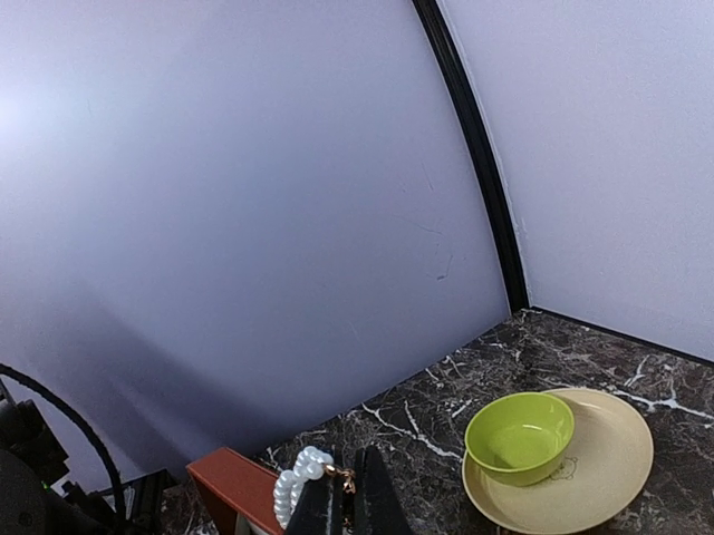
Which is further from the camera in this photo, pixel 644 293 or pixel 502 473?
pixel 644 293

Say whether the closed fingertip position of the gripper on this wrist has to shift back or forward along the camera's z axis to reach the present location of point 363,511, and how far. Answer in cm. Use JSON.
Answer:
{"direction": "back", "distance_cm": 2.8}

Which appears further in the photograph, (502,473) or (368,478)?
(502,473)

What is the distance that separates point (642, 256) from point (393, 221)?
38.6cm

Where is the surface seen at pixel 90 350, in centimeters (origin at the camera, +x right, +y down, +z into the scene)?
(-38.6, 12.4, 48.0)

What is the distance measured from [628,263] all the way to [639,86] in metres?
0.243

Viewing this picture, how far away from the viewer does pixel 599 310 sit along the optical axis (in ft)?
1.700

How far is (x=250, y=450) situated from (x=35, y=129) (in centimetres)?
61.5

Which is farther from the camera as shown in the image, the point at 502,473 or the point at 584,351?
the point at 584,351

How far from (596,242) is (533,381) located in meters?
0.226

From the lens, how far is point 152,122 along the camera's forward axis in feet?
1.548

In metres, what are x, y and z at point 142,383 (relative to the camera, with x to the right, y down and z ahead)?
(-0.314, 0.177, 0.512)

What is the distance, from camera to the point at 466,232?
0.663m

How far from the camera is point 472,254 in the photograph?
674 mm

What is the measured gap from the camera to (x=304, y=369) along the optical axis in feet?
1.947

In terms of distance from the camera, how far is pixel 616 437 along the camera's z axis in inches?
11.93

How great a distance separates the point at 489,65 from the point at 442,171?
202 mm

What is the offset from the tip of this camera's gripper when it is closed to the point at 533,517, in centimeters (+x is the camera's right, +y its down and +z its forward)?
(16.9, 17.4, 17.4)

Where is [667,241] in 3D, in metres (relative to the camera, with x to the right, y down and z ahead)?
(0.404, -0.034, 0.363)

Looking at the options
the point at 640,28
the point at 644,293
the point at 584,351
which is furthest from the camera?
the point at 584,351

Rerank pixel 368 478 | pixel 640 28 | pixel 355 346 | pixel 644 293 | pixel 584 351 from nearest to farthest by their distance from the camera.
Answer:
pixel 368 478 < pixel 640 28 < pixel 644 293 < pixel 584 351 < pixel 355 346

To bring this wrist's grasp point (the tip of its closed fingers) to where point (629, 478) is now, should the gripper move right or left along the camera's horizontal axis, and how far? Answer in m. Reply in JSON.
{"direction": "right", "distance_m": 0.258}

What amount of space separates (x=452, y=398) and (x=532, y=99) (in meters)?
0.455

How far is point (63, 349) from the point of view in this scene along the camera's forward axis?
1.522ft

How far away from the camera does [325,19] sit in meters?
0.531

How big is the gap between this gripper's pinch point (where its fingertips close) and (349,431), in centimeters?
45.9

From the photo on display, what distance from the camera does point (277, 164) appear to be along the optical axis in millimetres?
541
